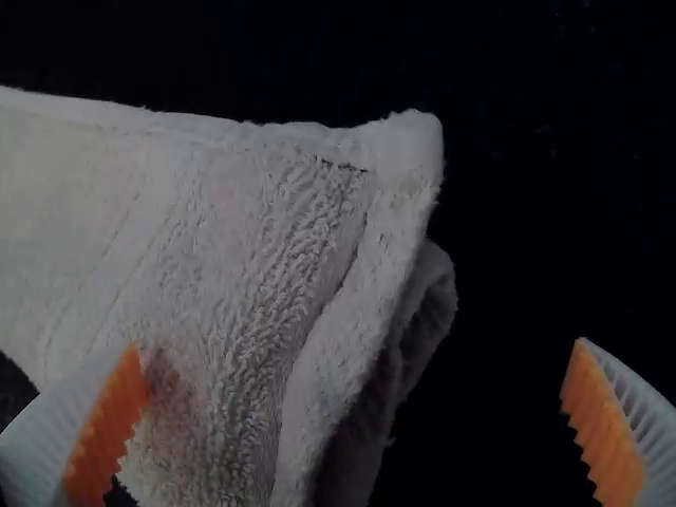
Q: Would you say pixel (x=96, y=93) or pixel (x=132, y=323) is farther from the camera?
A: pixel (x=96, y=93)
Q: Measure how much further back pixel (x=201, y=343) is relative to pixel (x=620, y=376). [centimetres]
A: about 3.1 cm
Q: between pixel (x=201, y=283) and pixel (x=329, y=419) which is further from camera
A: pixel (x=201, y=283)
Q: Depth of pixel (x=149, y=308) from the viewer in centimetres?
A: about 14.1 cm
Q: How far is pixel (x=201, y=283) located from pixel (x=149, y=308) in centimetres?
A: about 1.7 cm
